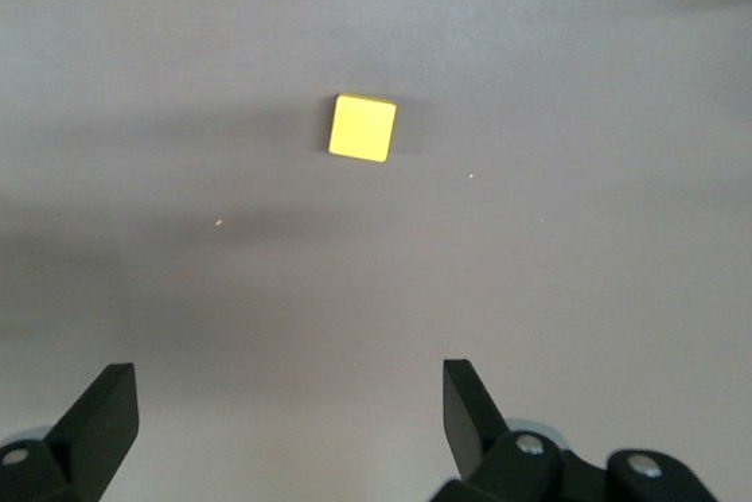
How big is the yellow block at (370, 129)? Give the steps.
Physical size: about 5.3 cm
Endpoints: (331, 122), (392, 133)
Apparent size = sqrt((392 - 331)^2 + (133 - 122)^2) = 62 px
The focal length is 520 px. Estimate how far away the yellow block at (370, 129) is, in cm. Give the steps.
Depth = focal length * physical size / apparent size = 520 * 5.3 / 62 = 44.5 cm
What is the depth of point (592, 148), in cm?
47.7
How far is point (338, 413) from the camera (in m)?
0.56
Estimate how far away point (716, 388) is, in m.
0.53
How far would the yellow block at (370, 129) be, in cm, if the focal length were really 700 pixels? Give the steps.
Depth = focal length * physical size / apparent size = 700 * 5.3 / 62 = 59.8 cm
